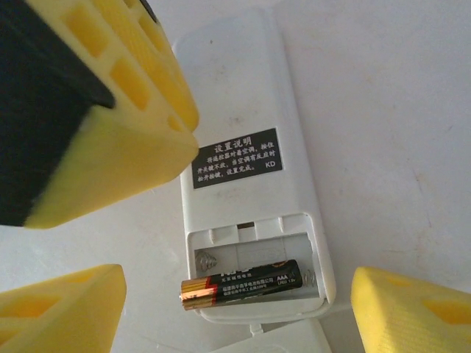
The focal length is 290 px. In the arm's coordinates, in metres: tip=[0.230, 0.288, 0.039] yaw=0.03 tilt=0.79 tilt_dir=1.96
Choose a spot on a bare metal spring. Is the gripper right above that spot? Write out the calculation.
Bare metal spring: pixel (208, 259)
Spot straight below the gripper: (247, 277)
Offset right in the image ≈ -0.018 m
Offset up in the image ≈ 0.006 m
Image right, in the arm's axes = (cos(yaw), sin(yaw)) = (cos(0.03), sin(0.03)) = (1.000, 0.030)
Image up, in the arm's axes = (-sin(yaw), cos(yaw)) = (-0.030, 1.000)
Move = offset right × image right + offset up × image up = -0.018 × (1.000, 0.030) + 0.006 × (-0.030, 1.000) = (-0.018, 0.005) m
New position = tip + move = (0.230, 0.288) + (-0.018, 0.005) = (0.212, 0.293) m
Distance to move = √((-0.018)² + 0.005²) = 0.019 m
Lined up (within 0.02 m)? 0.019 < 0.02, so yes
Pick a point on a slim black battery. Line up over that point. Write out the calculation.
Slim black battery: pixel (254, 282)
Spot straight below the gripper: (247, 277)
Offset right in the image ≈ 0.002 m
Offset up in the image ≈ -0.002 m
Image right, in the arm's axes = (cos(yaw), sin(yaw)) = (cos(0.03), sin(0.03)) = (1.000, 0.030)
Image up, in the arm's axes = (-sin(yaw), cos(yaw)) = (-0.030, 1.000)
Move = offset right × image right + offset up × image up = 0.002 × (1.000, 0.030) + (-0.002) × (-0.030, 1.000) = (0.002, -0.002) m
New position = tip + move = (0.230, 0.288) + (0.002, -0.002) = (0.232, 0.286) m
Distance to move = √(0.002² + (-0.002)²) = 0.003 m
Lined up to begin with (within 0.02 m)? 0.003 < 0.02, so yes
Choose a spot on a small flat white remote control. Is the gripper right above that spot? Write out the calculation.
Small flat white remote control: pixel (243, 95)
Spot straight below the gripper: (247, 277)
Offset right in the image ≈ -0.001 m
Offset up in the image ≈ 0.071 m
Image right, in the arm's axes = (cos(yaw), sin(yaw)) = (cos(0.03), sin(0.03)) = (1.000, 0.030)
Image up, in the arm's axes = (-sin(yaw), cos(yaw)) = (-0.030, 1.000)
Move = offset right × image right + offset up × image up = -0.001 × (1.000, 0.030) + 0.071 × (-0.030, 1.000) = (-0.003, 0.071) m
New position = tip + move = (0.230, 0.288) + (-0.003, 0.071) = (0.227, 0.359) m
Distance to move = √((-0.003)² + 0.071²) = 0.071 m
Lined up (within 0.02 m)? 0.071 ≥ 0.02, so no
